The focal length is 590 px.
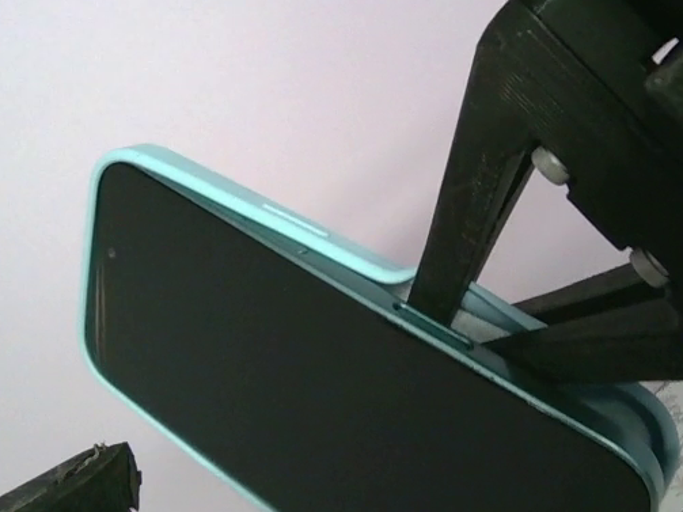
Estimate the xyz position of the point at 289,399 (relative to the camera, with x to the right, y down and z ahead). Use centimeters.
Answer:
(-1.2, 3.4, 13.8)

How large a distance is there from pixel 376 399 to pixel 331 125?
13.00 inches

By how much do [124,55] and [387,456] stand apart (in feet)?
1.12

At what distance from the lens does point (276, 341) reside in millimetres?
137

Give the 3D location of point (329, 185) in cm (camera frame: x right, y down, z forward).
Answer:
(-0.8, -5.2, 43.7)

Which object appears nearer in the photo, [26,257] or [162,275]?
[162,275]

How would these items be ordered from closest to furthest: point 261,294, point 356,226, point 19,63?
1. point 261,294
2. point 19,63
3. point 356,226

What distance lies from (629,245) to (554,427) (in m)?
0.04

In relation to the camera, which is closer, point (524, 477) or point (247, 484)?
point (524, 477)

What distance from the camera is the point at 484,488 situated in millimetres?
115

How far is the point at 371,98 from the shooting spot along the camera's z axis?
43.5cm

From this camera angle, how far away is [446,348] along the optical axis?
4.45 inches

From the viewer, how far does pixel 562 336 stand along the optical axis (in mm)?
104

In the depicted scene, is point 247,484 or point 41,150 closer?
point 247,484

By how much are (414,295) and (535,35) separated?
0.06m

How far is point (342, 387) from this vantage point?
129 millimetres

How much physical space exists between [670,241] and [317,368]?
80 mm

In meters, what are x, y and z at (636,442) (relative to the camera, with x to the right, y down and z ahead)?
(0.053, 0.033, 0.100)

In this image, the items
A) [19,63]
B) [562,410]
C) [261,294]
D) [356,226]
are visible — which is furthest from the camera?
[356,226]

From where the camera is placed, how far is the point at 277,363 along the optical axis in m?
0.14

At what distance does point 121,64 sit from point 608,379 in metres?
0.37

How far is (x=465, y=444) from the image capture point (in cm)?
11.5

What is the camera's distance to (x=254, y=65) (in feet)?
1.34
